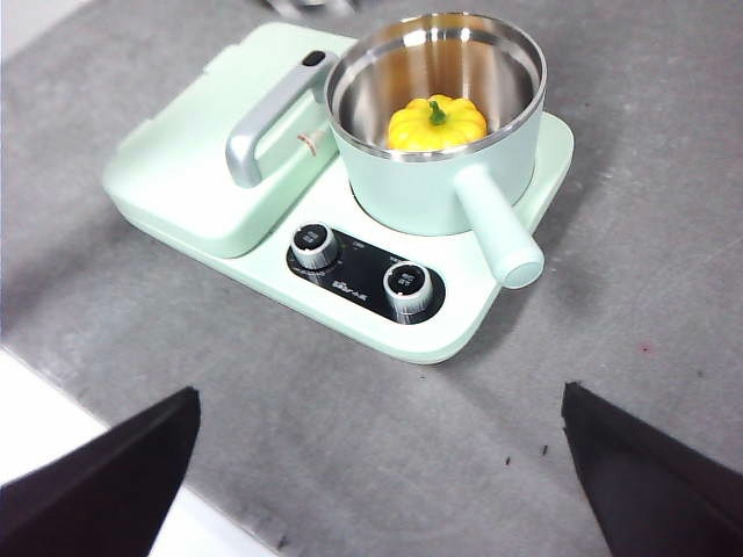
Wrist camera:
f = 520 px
My fingers vs the pumpkin seen at <438, 123>: how far apart, left to right, in centimetres? Roughly is fine. Just the number. Positive means left.
=> -4
How far in front of the end effector tip, along its axis, is the steamer seen at <447, 174>, in centimetres? Roughly is fine. Just the number.
=> 24
Tell me which way, left or right, the TCP should go for the steamer seen at <447, 174>.
=> right
